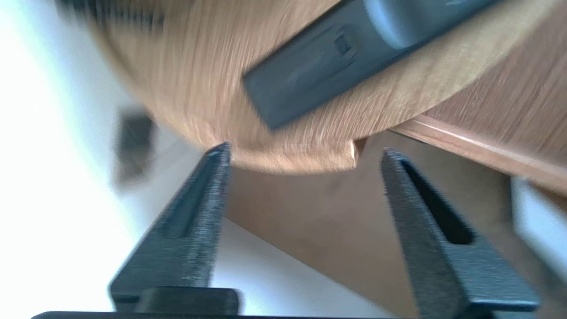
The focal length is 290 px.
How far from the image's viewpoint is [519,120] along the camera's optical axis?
25.6 centimetres

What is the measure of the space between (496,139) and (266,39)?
22.8 centimetres

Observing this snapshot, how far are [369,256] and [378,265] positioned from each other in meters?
0.04

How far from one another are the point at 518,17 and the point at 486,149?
0.302 feet

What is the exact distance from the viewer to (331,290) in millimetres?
919

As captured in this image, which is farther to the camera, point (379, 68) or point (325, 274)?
point (325, 274)

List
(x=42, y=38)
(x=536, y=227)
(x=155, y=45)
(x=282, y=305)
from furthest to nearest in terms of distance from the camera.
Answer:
(x=282, y=305)
(x=536, y=227)
(x=42, y=38)
(x=155, y=45)

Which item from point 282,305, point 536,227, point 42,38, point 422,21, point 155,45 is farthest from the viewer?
point 282,305

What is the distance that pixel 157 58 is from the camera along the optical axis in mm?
259

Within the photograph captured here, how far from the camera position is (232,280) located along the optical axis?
0.82 meters

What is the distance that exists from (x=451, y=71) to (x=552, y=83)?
133 millimetres

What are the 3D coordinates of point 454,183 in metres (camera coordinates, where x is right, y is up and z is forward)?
(0.432, -0.049, 0.728)

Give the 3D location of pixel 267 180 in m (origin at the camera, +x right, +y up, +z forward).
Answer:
(-0.051, -0.051, 0.906)

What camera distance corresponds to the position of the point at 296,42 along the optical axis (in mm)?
186

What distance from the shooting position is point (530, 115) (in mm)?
252

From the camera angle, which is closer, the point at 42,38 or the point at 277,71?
the point at 277,71

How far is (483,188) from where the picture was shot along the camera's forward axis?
70.5cm

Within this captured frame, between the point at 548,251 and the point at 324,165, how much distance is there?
513 mm

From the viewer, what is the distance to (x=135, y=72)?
0.27 meters

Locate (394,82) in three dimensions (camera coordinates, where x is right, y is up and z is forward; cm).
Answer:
(7.5, 5.5, 19.3)

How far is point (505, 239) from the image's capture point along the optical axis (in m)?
0.72

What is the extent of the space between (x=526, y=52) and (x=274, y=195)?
2.420 feet

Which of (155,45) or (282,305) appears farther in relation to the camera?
(282,305)
